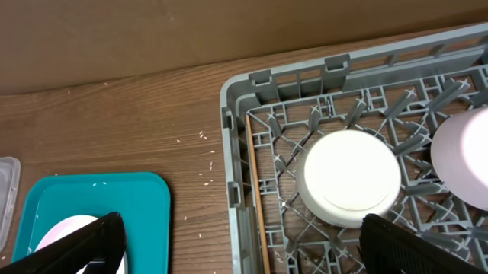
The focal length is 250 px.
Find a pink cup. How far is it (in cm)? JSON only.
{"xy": [464, 156], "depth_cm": 24.6}
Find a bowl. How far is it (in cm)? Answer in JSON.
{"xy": [351, 176], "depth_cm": 26.3}
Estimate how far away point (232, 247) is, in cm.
27.0
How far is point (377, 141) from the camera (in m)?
0.27
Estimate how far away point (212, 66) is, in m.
0.46
